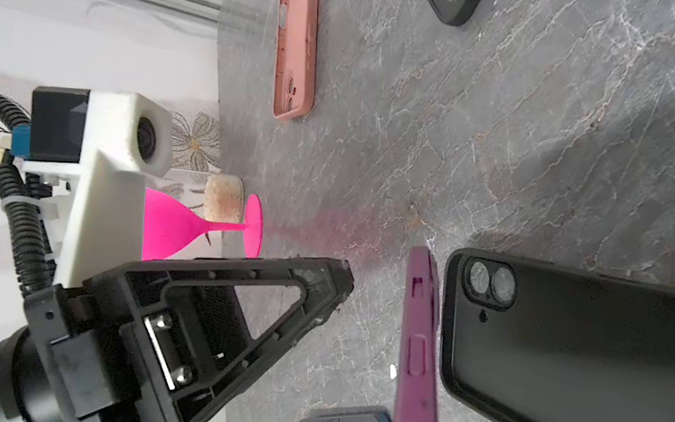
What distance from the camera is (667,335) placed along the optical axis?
148 mm

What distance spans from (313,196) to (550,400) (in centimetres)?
28.6

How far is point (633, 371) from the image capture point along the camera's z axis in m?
0.158

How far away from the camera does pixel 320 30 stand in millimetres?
446

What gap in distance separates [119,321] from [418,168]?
0.177 m

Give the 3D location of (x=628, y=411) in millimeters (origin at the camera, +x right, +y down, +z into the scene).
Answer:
(108, 69, 158)

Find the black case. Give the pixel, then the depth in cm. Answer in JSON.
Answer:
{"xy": [617, 395], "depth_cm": 16.3}

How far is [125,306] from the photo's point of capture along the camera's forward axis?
198 millimetres

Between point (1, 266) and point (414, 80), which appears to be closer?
point (414, 80)

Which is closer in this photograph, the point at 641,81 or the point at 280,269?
the point at 641,81

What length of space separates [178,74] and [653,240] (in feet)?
2.569

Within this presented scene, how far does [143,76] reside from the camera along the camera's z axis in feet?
2.642

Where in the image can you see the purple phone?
(417,381)

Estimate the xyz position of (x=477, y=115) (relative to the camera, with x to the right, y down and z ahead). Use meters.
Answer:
(0.075, -0.046, 0.250)

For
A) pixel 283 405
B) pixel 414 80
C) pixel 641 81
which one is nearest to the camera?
pixel 641 81

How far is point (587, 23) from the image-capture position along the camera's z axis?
0.192 meters

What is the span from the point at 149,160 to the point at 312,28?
25.6cm

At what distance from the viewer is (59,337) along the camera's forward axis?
0.186 m

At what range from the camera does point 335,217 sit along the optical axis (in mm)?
398
